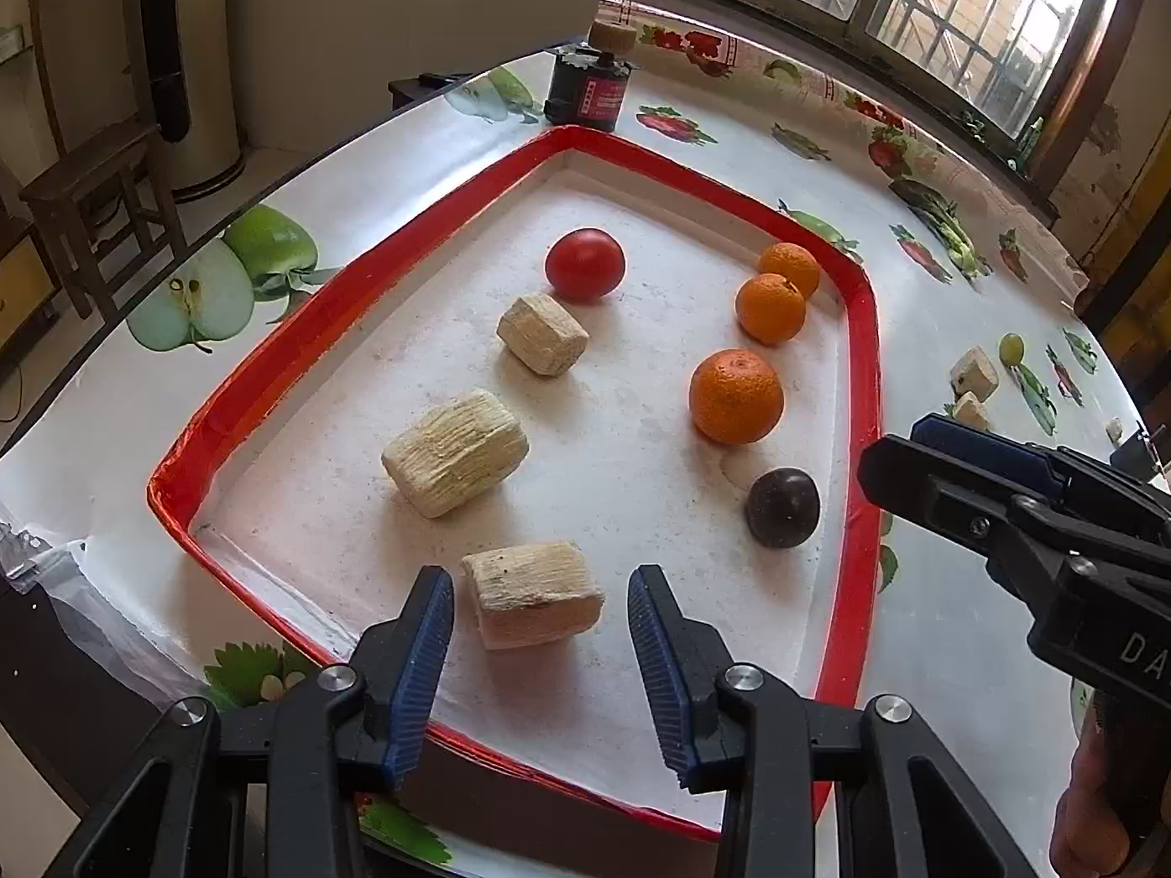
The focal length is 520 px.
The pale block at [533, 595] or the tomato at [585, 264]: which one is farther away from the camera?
the tomato
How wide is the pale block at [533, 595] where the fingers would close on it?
3.0 centimeters
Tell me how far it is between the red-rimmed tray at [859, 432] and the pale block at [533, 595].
16.1 centimeters
